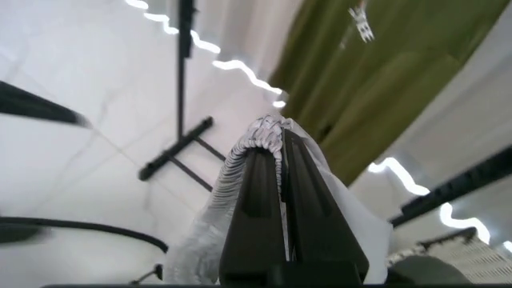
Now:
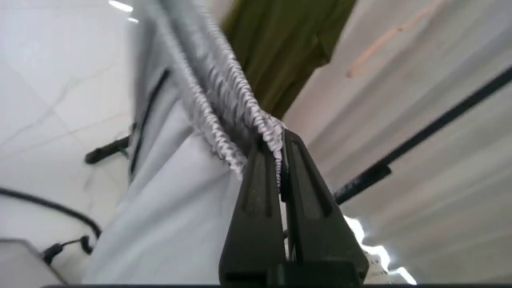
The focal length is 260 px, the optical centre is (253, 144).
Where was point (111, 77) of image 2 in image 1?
[145, 82]
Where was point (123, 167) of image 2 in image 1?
[178, 177]
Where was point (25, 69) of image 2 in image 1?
[63, 93]
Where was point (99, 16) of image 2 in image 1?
[120, 20]
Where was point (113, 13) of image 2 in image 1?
[132, 13]
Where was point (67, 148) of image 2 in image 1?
[119, 167]
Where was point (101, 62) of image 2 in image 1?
[132, 68]
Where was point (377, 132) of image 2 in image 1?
[463, 88]
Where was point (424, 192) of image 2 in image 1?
out of view
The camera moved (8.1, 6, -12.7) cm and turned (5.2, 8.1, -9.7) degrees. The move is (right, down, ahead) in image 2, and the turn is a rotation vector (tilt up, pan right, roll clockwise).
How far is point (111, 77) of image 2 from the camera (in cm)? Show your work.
In image 1: (145, 82)
Lens distortion: small
With the camera's turn undone = (145, 82) rotated by (-5.2, -8.1, 9.7) degrees = (113, 82)
Parallax in y = 82 - 77 = 5 px, too small to triangulate
Depth by eye ≈ 130.5 cm
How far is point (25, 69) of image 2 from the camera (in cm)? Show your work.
In image 1: (63, 93)
Lens distortion: small
With the camera's turn undone = (63, 93) rotated by (-5.2, -8.1, 9.7) degrees = (16, 75)
Parallax in x = 16 - 25 = -9 px, too small to triangulate
Depth by eye ≈ 111.7 cm
